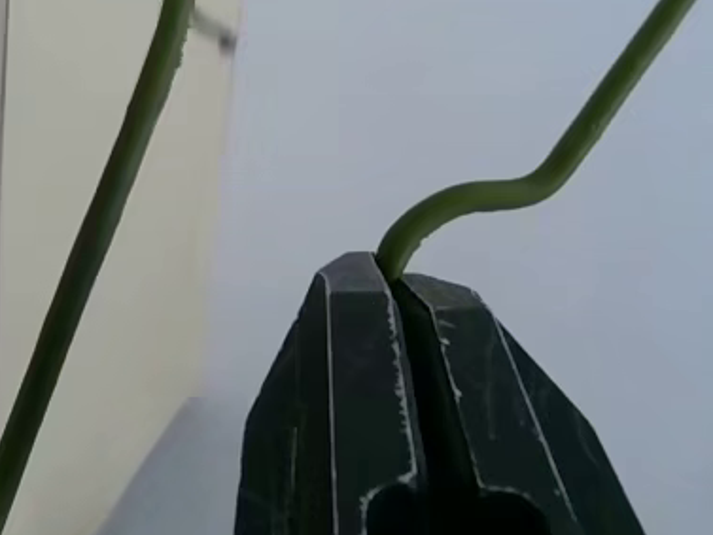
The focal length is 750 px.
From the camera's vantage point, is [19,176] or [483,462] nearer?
[483,462]

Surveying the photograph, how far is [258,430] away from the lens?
0.07m

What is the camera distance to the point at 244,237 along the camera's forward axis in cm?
66.4

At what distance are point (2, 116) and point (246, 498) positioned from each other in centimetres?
27.2

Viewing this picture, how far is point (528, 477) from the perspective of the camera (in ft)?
0.20

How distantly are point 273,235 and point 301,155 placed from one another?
0.246 ft

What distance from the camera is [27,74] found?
0.30 meters

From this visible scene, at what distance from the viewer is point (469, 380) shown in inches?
2.69

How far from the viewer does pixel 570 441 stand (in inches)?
2.57

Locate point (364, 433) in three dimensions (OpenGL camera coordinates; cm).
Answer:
(0.1, -1.4, -6.2)

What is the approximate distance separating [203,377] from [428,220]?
0.62 m

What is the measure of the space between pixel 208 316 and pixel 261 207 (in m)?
0.11

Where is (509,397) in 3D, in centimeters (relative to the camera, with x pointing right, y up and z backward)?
(1.4, -1.2, -6.7)

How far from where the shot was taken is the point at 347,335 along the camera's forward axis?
7.2 cm

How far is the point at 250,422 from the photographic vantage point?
69 millimetres

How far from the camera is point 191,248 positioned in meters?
0.62

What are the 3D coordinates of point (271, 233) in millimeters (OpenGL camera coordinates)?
(-76, 31, -663)

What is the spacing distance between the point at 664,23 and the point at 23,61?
10.55 inches

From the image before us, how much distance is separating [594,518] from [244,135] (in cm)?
61.4
